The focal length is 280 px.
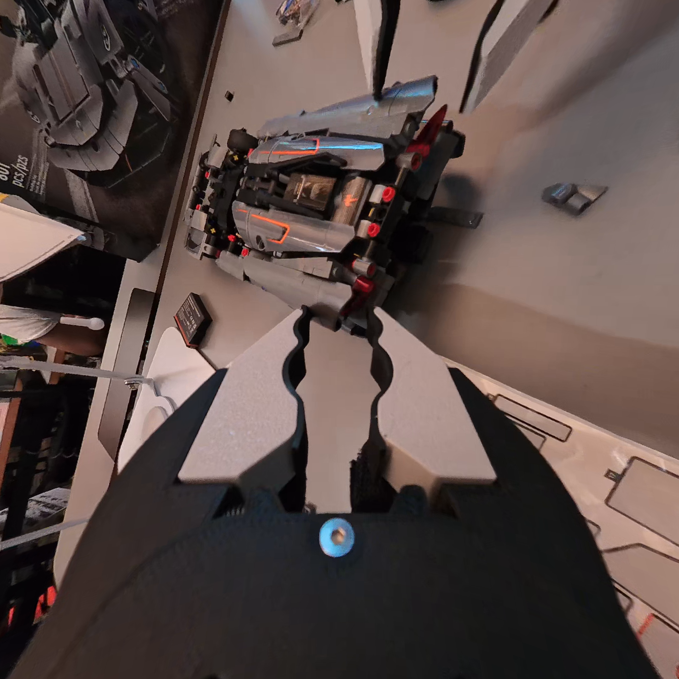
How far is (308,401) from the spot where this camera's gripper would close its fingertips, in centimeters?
9.6

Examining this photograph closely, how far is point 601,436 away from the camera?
0.397ft

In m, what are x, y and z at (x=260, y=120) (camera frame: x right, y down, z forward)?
(-0.087, -0.241, 0.313)

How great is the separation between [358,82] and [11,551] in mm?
2641

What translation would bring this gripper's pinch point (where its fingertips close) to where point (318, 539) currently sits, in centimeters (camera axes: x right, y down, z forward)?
(-0.4, 5.0, -10.2)

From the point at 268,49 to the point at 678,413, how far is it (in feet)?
1.529

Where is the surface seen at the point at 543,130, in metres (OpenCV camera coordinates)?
(0.108, -0.110, 0.150)

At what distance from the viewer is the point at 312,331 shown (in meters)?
0.227

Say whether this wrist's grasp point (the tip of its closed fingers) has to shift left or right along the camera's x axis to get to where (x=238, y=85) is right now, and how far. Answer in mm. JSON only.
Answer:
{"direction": "left", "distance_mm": 124}

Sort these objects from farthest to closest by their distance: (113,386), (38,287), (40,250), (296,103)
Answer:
(38,287)
(113,386)
(296,103)
(40,250)

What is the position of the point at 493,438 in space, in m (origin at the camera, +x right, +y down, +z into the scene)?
(0.038, 0.025, 0.071)

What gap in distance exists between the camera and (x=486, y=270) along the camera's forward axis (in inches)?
6.20

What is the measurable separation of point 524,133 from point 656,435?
0.159 m

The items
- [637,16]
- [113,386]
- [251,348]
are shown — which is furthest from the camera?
[113,386]

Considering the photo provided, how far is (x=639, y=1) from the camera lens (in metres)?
0.134

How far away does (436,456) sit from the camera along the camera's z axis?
66 mm

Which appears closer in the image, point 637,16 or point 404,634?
point 404,634

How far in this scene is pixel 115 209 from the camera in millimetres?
379

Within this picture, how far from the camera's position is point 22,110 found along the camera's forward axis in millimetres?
300

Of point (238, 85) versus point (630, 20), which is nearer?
point (630, 20)

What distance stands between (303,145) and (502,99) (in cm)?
11.9

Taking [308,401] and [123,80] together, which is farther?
[123,80]

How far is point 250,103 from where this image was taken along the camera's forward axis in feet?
1.082

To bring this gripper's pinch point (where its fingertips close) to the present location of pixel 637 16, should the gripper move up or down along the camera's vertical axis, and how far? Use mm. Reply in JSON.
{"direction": "up", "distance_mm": 136}

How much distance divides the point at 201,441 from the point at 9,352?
159.0cm

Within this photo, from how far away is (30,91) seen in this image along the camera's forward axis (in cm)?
30.2

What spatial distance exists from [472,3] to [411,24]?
45 millimetres
